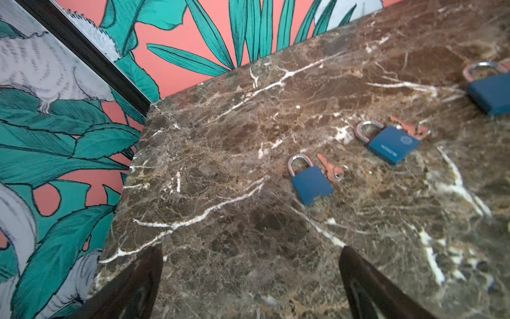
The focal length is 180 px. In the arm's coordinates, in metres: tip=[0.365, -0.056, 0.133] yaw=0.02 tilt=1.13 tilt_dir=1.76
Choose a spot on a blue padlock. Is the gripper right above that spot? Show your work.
Blue padlock: at (310, 183)
Where the gripper would land: (288, 275)
Error right in the picture ~ 0.042 m
Error up in the picture ~ 0.085 m
Picture right, in the arm's axes = (cos(yaw), sin(yaw)) = (cos(0.02), sin(0.02)) = (1.000, 0.020)
Picture up, in the arm's axes = (-sin(yaw), cos(yaw)) = (-0.020, 1.000)
Move = error right * picture right + error up * picture up = 0.042 * (1.000, 0.020) + 0.085 * (-0.020, 1.000) = (0.040, 0.086) m
Target = tip + move = (0.365, -0.056) + (0.040, 0.086) = (0.405, 0.030) m
Distance to move = sqrt(0.040**2 + 0.086**2) = 0.095 m
Lined up (within 0.02 m)? 0.095 >= 0.02, so no
